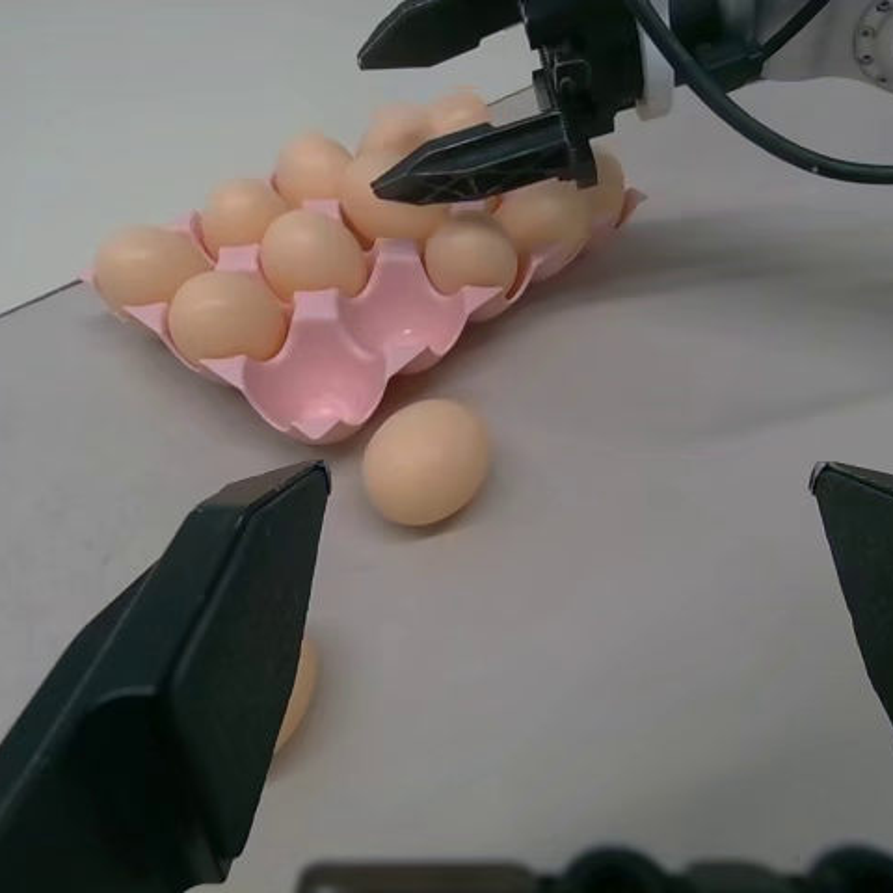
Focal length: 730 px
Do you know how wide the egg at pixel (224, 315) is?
1.6 inches
